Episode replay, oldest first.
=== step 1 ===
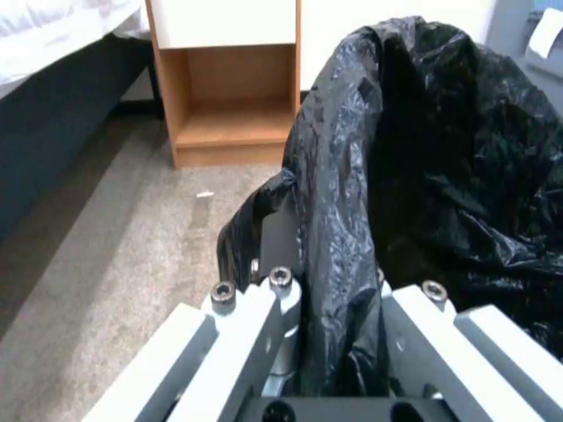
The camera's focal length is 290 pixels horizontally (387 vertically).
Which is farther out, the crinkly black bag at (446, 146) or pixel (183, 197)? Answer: pixel (183, 197)
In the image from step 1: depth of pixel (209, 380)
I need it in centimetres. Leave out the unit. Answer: 6.4
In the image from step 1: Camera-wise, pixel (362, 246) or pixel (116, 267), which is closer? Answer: pixel (362, 246)
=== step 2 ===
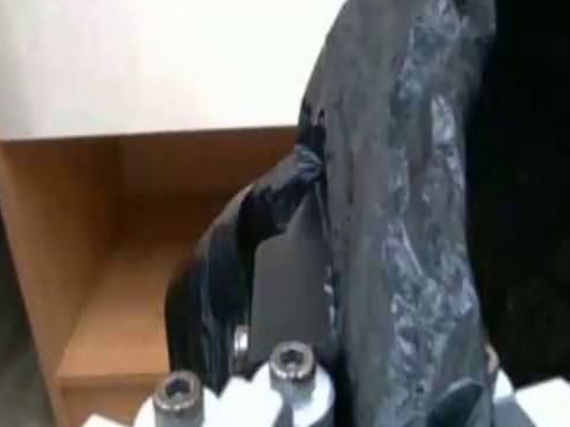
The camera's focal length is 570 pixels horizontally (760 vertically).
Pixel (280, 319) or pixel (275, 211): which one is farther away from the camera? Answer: pixel (275, 211)
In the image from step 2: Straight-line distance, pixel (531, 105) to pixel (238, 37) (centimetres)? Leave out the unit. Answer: 31.1
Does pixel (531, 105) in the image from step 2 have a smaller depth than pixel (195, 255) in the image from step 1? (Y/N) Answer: Y.
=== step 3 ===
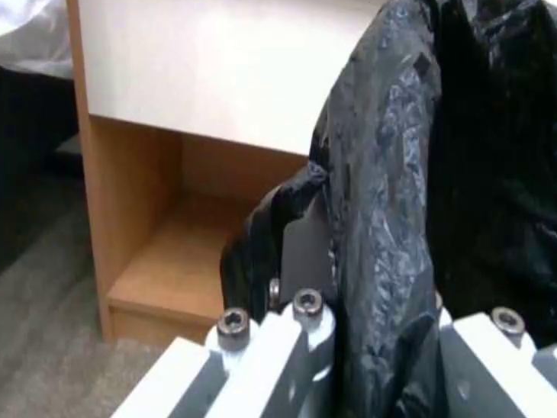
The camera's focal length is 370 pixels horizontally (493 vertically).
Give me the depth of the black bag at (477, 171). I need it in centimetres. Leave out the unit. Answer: 18.0
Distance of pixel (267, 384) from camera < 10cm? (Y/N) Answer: Y.
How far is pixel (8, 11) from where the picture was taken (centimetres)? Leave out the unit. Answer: 33.2
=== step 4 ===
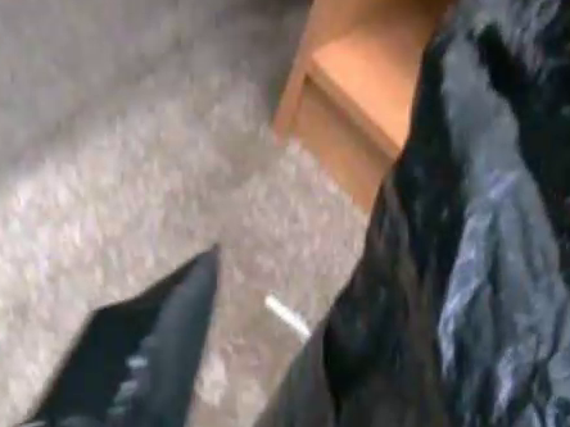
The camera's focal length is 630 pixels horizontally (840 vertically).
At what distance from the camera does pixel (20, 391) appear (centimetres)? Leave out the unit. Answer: 37.1
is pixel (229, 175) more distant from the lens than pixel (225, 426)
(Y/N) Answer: Y.
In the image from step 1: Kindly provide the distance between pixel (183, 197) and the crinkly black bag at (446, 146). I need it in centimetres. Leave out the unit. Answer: 74.8
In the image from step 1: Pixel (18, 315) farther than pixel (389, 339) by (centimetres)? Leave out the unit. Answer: 47.0
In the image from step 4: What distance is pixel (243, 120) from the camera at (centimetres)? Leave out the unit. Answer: 57.3
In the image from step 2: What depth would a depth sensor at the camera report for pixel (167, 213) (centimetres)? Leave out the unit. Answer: 82.3
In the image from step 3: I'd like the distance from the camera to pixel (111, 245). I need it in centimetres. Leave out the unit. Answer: 56.0
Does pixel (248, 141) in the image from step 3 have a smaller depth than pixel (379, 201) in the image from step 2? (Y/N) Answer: N.
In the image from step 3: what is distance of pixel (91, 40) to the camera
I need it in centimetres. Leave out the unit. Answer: 43.6
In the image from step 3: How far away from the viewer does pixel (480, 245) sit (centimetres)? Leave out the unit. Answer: 19.4
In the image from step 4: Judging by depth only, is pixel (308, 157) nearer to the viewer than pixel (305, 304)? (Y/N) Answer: N.
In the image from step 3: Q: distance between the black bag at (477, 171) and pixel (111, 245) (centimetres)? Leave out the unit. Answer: 51.5
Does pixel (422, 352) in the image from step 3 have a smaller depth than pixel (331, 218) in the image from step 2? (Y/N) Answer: Y.
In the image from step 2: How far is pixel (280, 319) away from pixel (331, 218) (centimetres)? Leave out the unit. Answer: 2.1
